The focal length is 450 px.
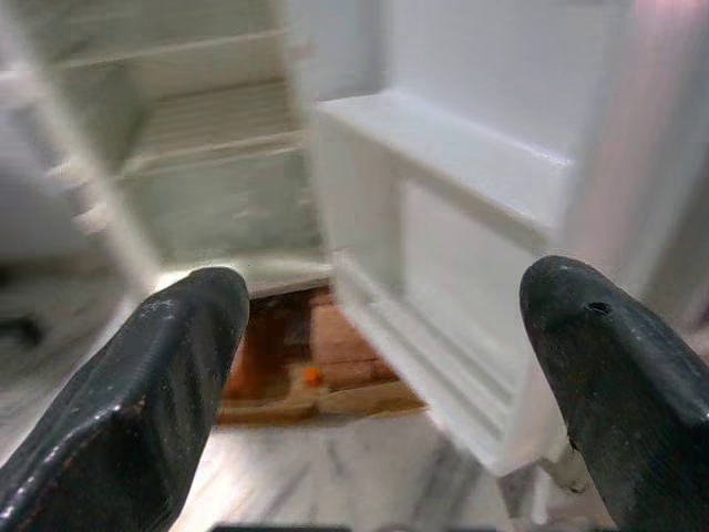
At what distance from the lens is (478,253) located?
1.542ft

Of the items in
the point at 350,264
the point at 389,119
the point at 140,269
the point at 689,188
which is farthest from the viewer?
the point at 140,269

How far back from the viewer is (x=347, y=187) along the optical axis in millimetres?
548

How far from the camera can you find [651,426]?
61 millimetres

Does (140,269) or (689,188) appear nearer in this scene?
(689,188)

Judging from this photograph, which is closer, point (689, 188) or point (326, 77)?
point (689, 188)

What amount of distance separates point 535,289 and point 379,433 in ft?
2.697

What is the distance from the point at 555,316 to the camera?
0.085m

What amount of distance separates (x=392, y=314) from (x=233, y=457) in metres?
0.472

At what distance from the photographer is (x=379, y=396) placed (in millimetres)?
858

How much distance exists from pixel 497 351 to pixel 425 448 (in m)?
0.410

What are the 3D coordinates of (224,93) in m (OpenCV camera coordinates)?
(-0.257, -0.341, 0.871)

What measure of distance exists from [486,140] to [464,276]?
18.0cm

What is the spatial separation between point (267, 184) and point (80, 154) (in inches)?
11.41

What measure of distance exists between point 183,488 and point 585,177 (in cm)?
25.7

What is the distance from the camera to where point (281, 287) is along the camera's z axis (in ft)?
2.763

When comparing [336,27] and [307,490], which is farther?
[307,490]

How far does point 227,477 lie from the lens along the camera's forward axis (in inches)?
32.19

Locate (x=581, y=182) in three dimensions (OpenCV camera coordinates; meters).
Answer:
(0.130, -0.050, 0.257)

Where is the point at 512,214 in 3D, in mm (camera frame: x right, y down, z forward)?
(112, -39, 320)

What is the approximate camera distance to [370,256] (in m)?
0.627

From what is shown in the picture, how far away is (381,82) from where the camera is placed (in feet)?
1.554

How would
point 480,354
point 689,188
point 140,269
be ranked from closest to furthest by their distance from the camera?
point 689,188, point 480,354, point 140,269
